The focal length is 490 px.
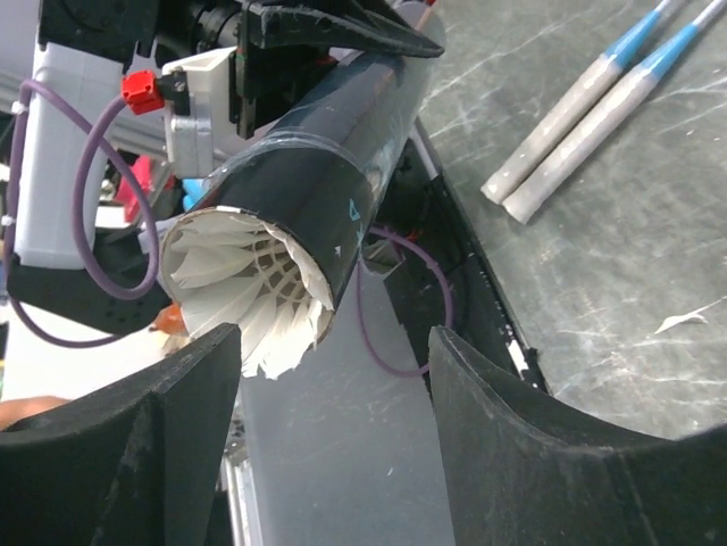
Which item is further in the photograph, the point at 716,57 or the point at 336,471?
the point at 336,471

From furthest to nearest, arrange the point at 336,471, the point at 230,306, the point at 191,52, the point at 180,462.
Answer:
the point at 336,471 > the point at 191,52 > the point at 230,306 > the point at 180,462

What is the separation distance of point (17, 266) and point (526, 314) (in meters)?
0.442

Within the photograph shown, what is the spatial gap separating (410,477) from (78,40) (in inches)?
19.54

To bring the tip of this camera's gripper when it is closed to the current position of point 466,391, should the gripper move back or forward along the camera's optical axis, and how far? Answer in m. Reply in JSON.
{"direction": "back", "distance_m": 0.050}

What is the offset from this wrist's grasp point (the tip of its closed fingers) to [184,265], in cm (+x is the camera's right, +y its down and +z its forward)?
(-5.4, -2.1, 2.3)

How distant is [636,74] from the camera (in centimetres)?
41.4

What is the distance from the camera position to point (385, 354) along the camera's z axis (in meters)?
0.597

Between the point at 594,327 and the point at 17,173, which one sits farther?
the point at 594,327

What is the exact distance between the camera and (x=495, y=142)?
0.539 meters

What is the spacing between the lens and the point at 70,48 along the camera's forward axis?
1.056ft

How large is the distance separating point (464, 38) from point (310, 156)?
19.77 inches

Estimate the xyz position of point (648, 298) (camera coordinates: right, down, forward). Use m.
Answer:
(0.228, 0.021, 0.399)

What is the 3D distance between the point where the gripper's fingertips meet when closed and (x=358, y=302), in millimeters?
501

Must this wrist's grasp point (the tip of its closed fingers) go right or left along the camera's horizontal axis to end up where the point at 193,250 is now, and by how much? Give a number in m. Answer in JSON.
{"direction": "left", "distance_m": 0.050}

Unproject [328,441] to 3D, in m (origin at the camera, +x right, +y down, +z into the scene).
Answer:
(-0.046, 0.222, 0.648)

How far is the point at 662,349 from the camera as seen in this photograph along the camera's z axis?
1.262 ft

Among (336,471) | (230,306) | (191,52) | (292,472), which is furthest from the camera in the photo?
(292,472)

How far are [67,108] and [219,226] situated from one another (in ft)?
0.824

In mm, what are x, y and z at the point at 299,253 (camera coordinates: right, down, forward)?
(-21, -6, 156)

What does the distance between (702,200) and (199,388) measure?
16.28 inches

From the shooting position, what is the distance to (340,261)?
0.555 ft

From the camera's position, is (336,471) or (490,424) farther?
(336,471)

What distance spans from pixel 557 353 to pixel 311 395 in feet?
1.182

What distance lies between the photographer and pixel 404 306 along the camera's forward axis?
0.589 meters

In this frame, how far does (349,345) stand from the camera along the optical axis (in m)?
0.651

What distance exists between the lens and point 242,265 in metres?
0.181
